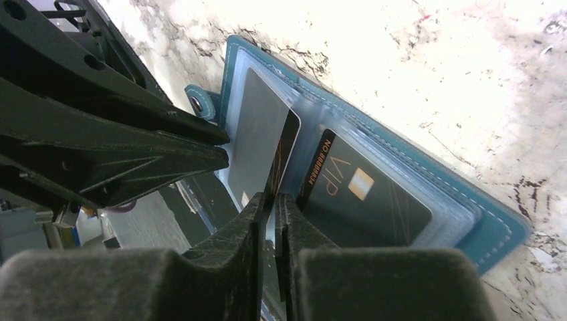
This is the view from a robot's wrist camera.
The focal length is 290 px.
Which is nearer to us in this shot, pixel <485, 279> or pixel <527, 47>?
1: pixel <485, 279>
2: pixel <527, 47>
2: pixel <527, 47>
Which is nearer to us in this shot, pixel <398, 122> or pixel <201, 138>?
1: pixel <398, 122>
2: pixel <201, 138>
1: pixel <398, 122>
Which is nearer to us in this shot, pixel <180, 163> or pixel <35, 117>?
1: pixel <35, 117>
2: pixel <180, 163>
1: pixel <35, 117>
Measure how far pixel <180, 163> and pixel <35, 117> are from each other.
1: 3.7 cm
2: 6.7 cm
3: 12.0 cm
2: 6.7 cm
what's the real distance pixel <505, 105> to pixel <527, 47>
1.6 cm
Quick one: depth of pixel <505, 105>?
1: 4.4 cm
2: 8.4 cm
2: 8.4 cm
